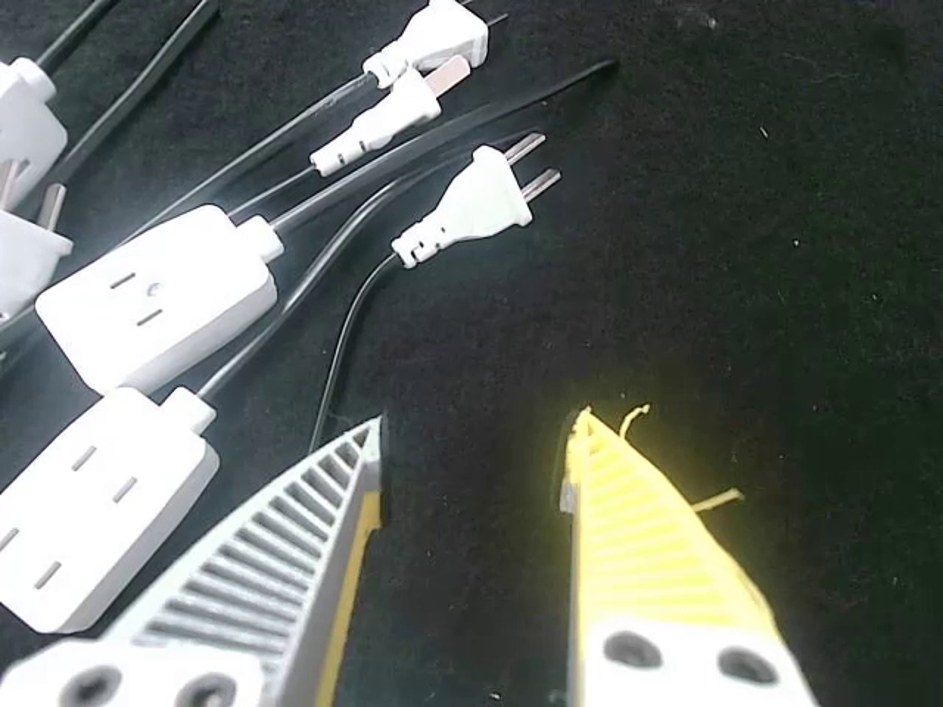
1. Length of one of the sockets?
approx. 2.1 inches
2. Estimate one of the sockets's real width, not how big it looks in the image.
approx. 1.3 inches
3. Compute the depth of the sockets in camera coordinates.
approx. 6.5 inches
